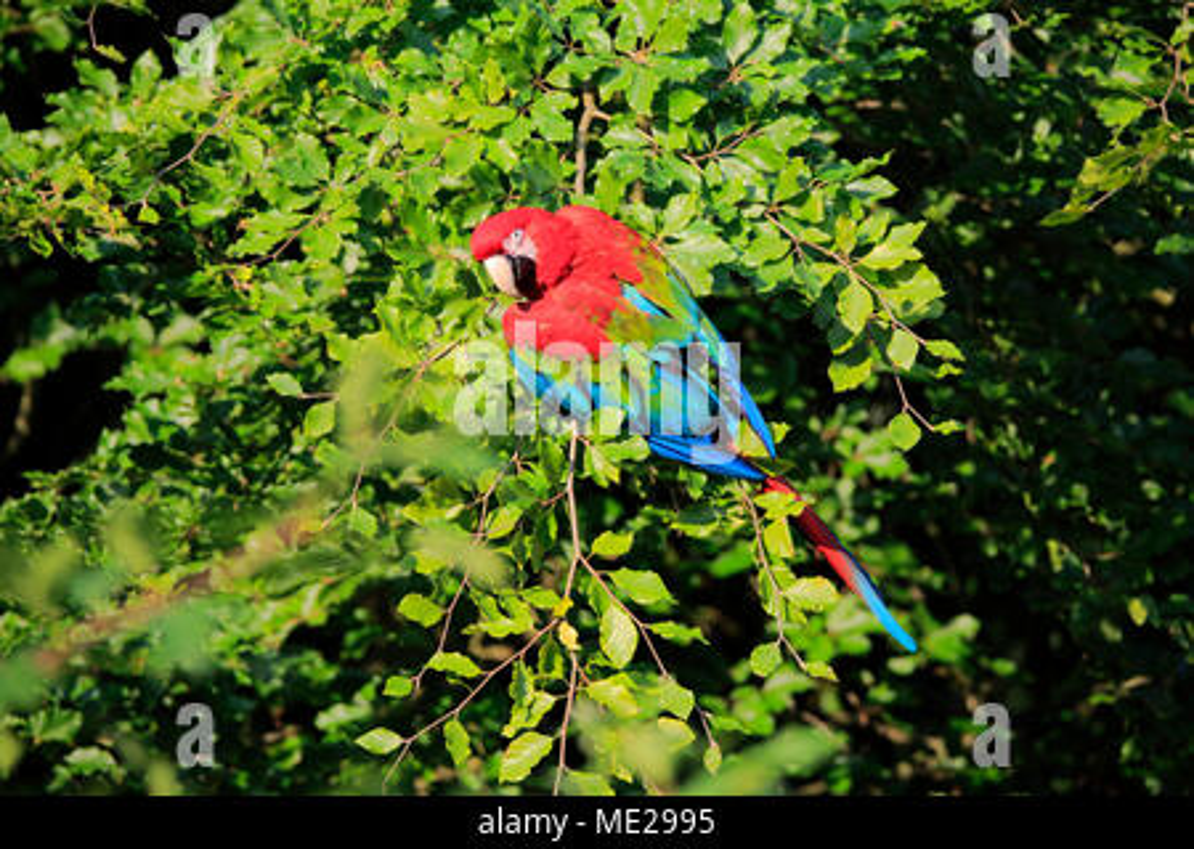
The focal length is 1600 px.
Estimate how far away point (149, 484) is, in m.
2.489
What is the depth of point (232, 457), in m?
2.506
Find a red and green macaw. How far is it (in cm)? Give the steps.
Position in the image: (643, 325)
Edge pixels: (500, 213), (914, 643)
Span in the image = sqrt((914 - 500)**2 + (643 - 213)**2) = 597 px
Real span ~ 77.0 cm
Depth = focal length * real span / span in the image = 1600 * 77.0 / 597 = 206.4 cm
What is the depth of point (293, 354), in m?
2.422
